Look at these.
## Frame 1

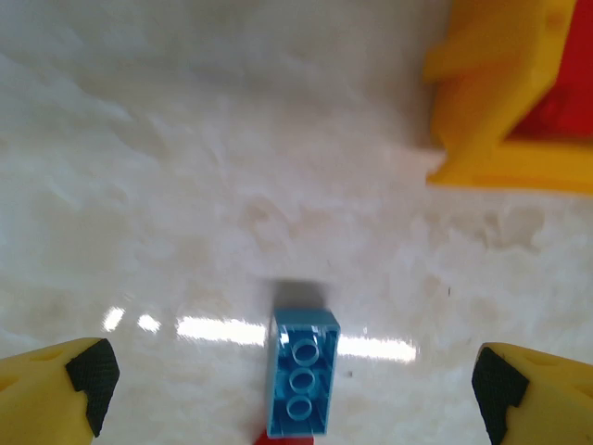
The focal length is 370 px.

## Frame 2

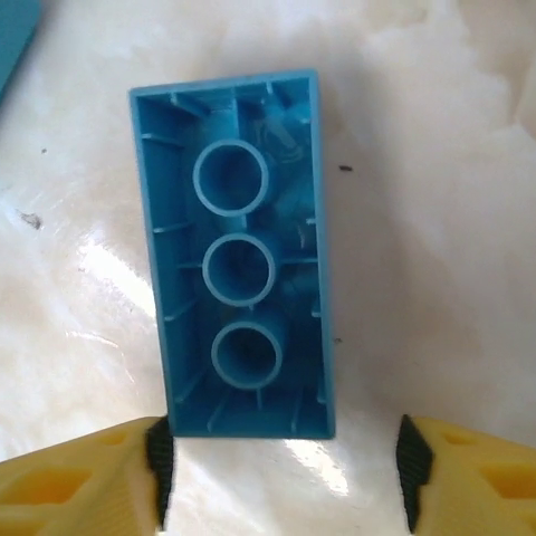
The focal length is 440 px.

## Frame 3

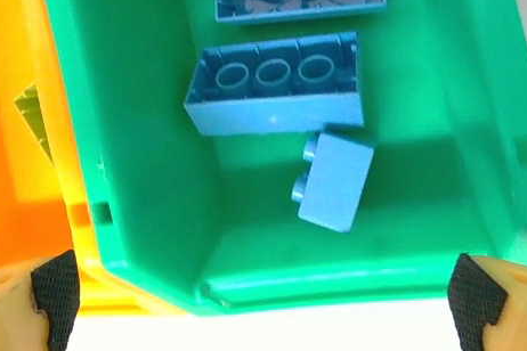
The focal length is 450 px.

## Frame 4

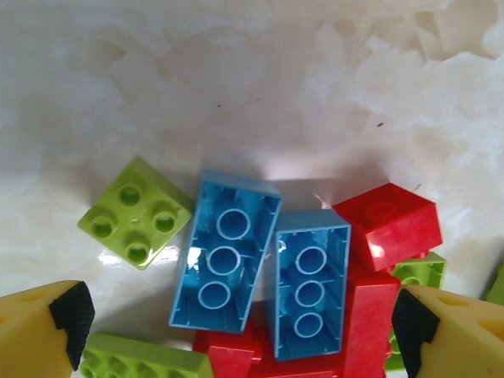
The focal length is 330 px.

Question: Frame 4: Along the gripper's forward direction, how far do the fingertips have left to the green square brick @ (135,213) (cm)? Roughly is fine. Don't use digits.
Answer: Four centimetres

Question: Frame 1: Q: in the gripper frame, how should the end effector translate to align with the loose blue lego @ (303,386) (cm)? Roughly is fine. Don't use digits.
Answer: Right one centimetre and down eight centimetres

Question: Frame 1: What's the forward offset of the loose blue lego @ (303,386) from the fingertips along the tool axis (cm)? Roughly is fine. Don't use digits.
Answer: Six centimetres

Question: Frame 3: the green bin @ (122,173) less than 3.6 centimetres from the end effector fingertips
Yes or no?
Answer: No

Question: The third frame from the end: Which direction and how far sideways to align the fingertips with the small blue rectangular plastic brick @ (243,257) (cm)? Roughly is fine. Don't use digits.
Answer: Left one centimetre

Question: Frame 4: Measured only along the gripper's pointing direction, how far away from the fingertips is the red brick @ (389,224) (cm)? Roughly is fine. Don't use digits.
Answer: Four centimetres

